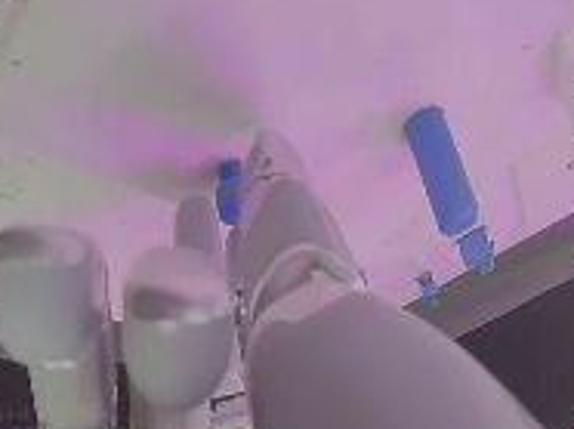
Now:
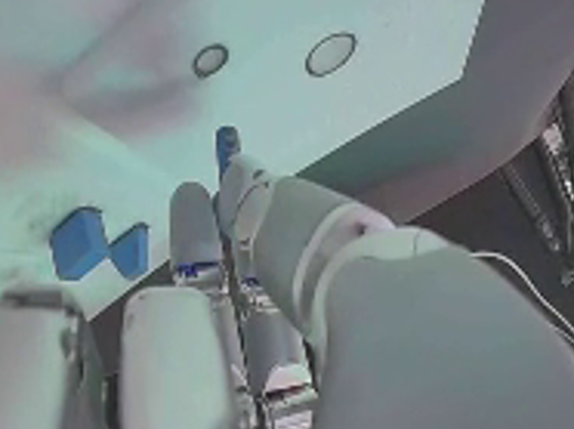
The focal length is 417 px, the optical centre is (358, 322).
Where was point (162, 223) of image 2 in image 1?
[494, 241]
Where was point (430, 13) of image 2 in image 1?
out of view
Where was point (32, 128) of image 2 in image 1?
[492, 179]
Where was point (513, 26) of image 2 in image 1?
out of view
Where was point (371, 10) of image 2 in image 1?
out of view
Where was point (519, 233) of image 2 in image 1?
out of view
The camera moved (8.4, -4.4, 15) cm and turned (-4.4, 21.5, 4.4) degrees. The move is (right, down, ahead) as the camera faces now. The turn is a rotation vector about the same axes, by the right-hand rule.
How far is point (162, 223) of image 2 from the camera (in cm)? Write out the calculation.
Match in image 1: (494, 241)
Lens distortion: too large to triangulate
Estimated depth: about 20.9 cm
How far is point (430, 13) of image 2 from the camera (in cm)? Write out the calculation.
Match in image 1: out of view, so can't triangulate
Estimated depth: about 17.3 cm
